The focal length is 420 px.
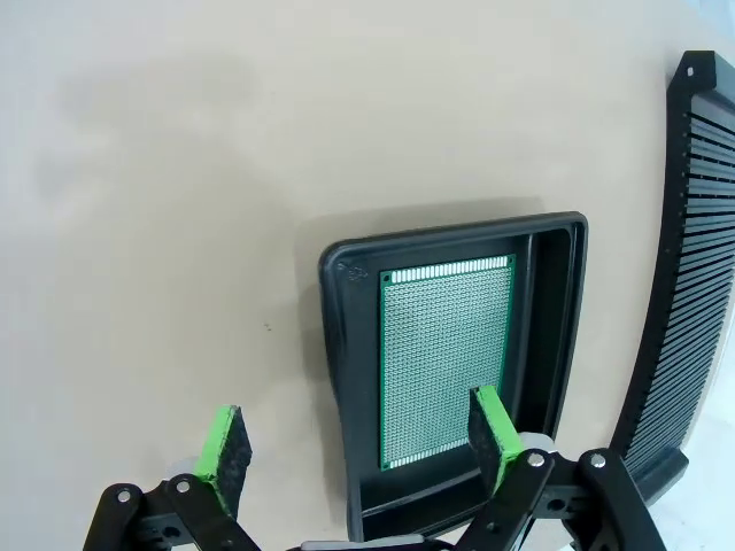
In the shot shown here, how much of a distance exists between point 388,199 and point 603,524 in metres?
0.146

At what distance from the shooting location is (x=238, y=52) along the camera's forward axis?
0.137 m

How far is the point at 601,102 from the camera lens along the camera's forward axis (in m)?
0.212

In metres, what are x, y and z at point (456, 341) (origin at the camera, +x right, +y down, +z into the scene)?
(0.047, 0.031, 0.212)

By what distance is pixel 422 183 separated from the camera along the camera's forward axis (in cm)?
18.2

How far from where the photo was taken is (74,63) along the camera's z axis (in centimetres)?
11.2

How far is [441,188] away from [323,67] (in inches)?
3.00

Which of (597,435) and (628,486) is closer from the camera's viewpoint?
(628,486)

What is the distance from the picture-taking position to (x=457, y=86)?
0.175 m

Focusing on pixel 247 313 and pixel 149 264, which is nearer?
pixel 149 264

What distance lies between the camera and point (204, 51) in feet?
0.433

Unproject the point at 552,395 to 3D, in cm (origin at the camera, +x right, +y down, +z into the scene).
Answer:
(11.0, 6.7, 22.1)

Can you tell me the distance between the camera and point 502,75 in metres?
0.182

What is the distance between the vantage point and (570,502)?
88 millimetres

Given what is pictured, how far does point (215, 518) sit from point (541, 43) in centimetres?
24.8

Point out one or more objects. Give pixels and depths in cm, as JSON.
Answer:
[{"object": "green BCB", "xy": [445, 356], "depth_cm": 21.2}, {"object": "tray", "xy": [345, 344], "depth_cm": 15.4}]

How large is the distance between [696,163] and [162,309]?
366 millimetres

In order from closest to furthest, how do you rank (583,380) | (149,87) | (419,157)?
(149,87) → (419,157) → (583,380)
